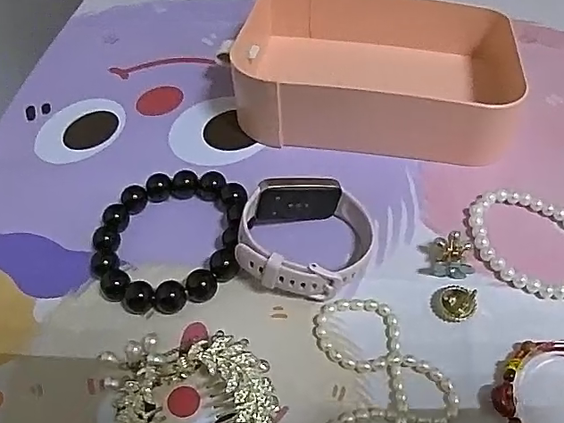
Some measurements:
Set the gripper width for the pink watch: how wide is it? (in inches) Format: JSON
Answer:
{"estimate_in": 2.7}
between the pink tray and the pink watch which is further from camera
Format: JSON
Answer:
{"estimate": "pink tray"}
